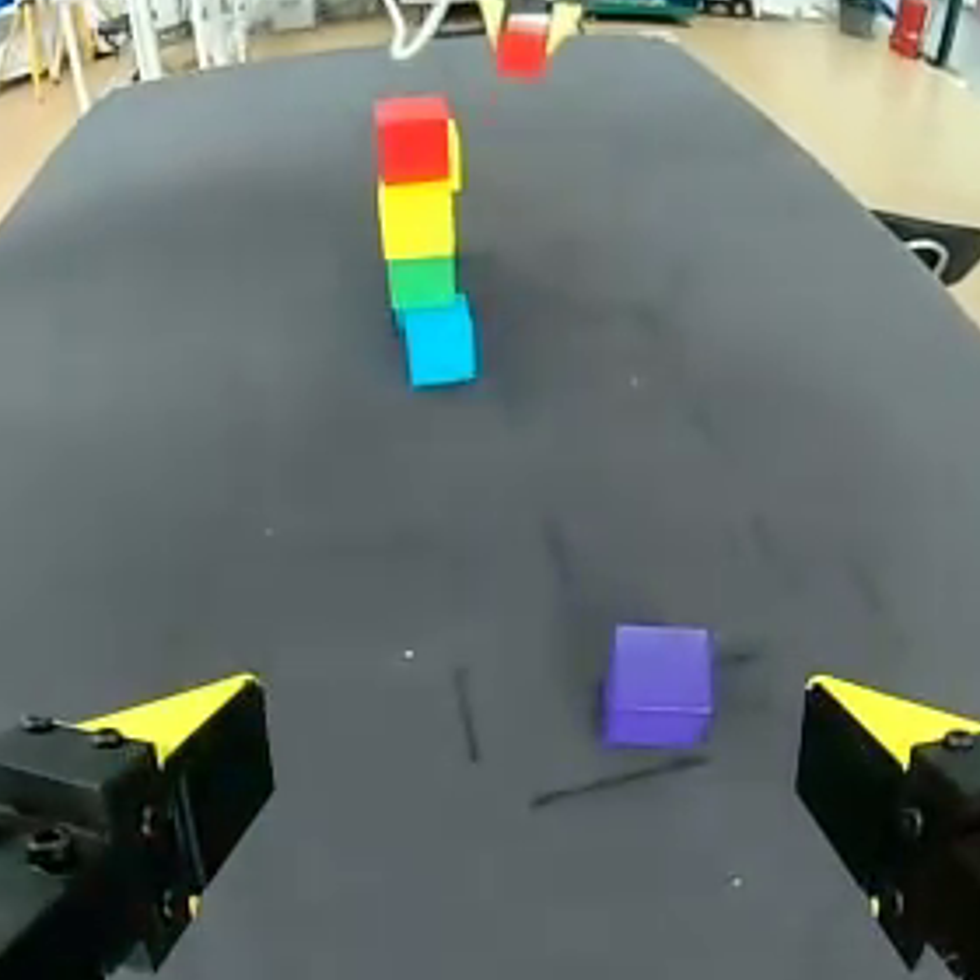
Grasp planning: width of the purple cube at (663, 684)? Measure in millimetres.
Around 33 millimetres across.

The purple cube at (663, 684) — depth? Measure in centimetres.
It's about 20.8 centimetres away.

